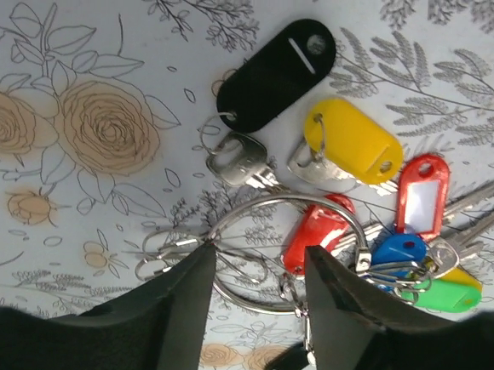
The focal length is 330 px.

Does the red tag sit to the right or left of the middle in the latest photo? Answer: right
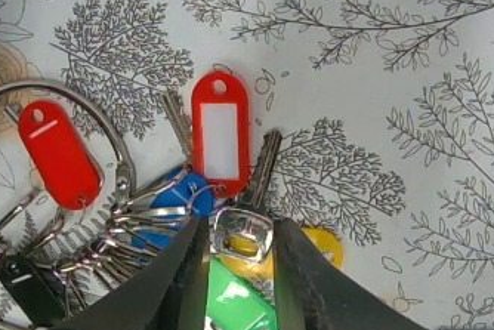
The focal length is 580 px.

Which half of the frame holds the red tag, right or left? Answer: left
